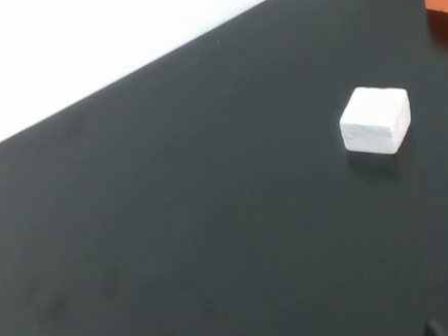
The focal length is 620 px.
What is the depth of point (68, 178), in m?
0.51
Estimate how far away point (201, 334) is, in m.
0.35
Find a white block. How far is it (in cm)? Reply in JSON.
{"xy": [376, 120], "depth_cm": 39.4}
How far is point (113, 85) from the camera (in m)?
0.59
